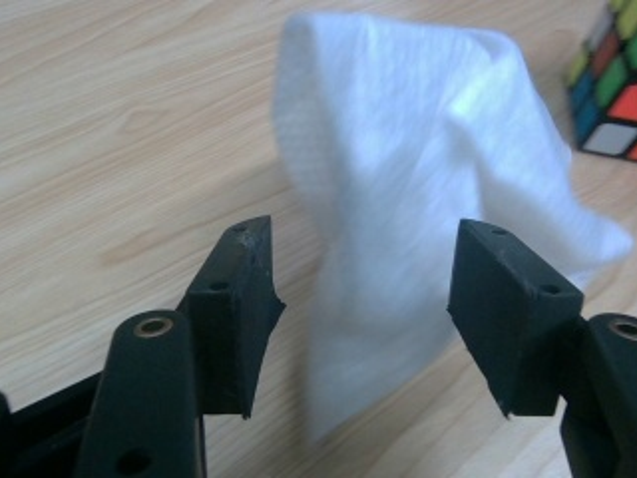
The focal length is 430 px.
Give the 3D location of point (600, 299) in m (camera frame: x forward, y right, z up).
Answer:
(0.145, 0.096, -0.021)

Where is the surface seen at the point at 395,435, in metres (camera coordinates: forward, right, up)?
(0.121, 0.022, -0.055)

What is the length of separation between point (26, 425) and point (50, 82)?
18.3 centimetres

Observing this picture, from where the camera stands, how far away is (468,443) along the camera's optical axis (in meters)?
0.12

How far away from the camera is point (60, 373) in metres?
0.13

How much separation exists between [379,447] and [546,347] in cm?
6.5

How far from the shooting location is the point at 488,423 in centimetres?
12.3

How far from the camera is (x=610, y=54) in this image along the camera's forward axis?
172 mm

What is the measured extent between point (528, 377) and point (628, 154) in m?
0.15

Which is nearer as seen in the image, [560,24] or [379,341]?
[379,341]

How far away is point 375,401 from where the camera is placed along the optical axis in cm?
12.6

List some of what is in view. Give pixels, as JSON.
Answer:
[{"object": "white wipe", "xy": [421, 200]}]

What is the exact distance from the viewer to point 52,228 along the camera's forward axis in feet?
0.51

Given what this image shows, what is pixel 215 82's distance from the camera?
199 mm

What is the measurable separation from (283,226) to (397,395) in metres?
0.07

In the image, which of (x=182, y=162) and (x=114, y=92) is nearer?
(x=182, y=162)

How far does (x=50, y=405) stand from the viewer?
6.6 centimetres

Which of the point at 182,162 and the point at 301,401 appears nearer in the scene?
the point at 301,401
